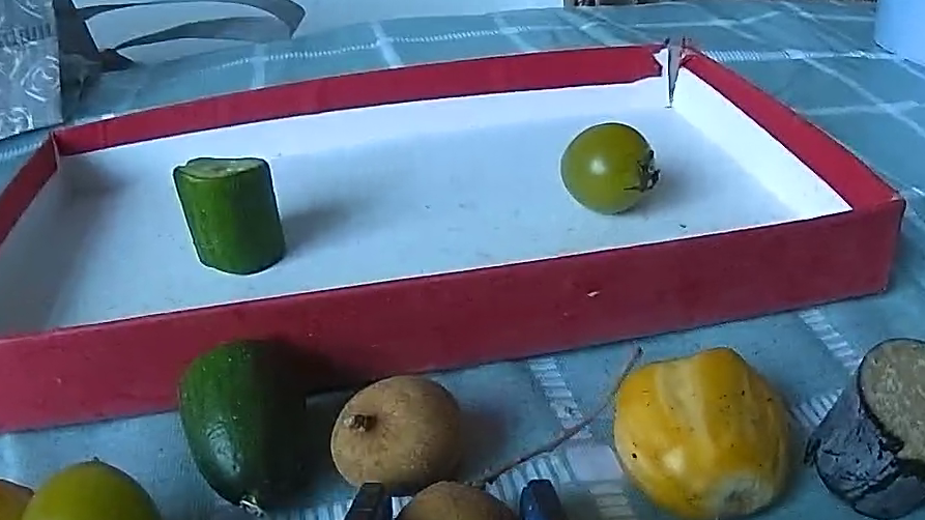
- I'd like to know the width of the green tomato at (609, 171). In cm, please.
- 3 cm
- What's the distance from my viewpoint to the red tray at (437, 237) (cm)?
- 28 cm
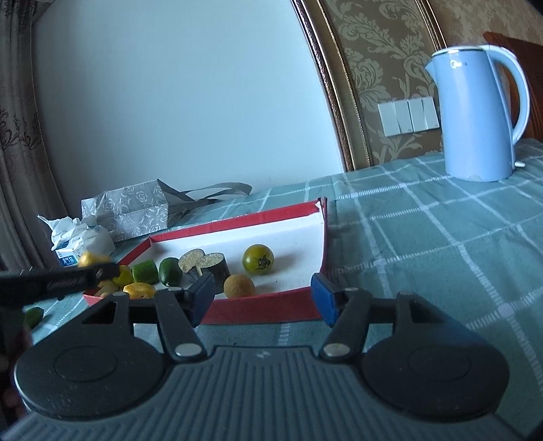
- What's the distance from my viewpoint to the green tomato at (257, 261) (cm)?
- 26 cm
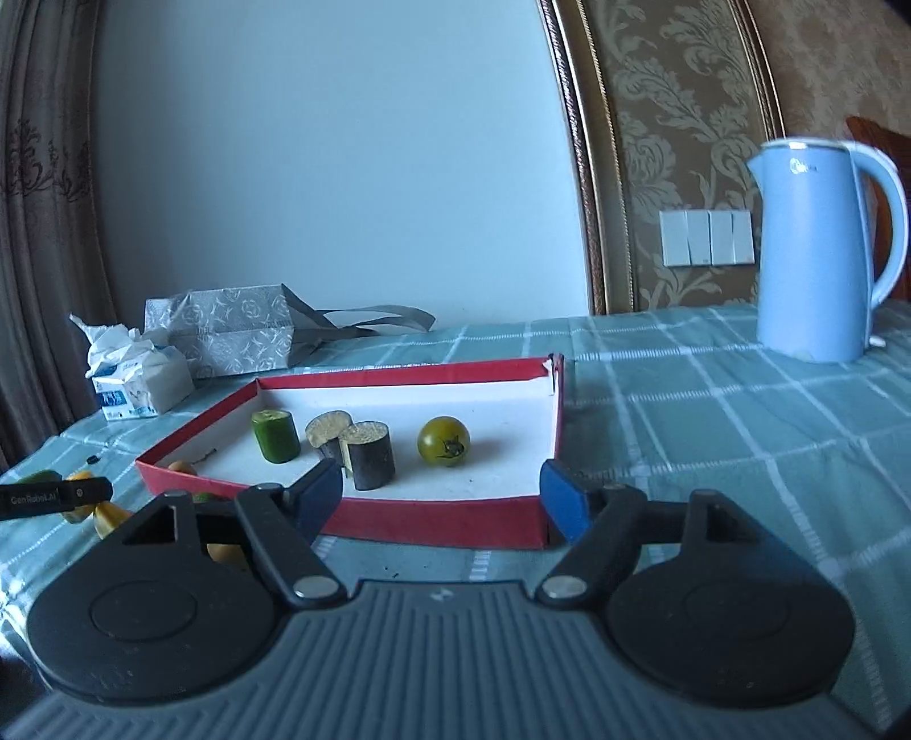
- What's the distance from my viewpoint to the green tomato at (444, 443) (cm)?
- 27 cm
